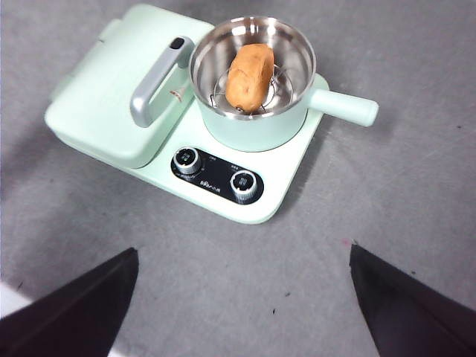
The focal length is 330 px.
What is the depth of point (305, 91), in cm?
39.0
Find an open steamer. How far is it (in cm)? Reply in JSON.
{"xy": [253, 82], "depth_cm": 40.7}
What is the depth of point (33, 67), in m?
0.626
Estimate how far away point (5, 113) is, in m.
0.586
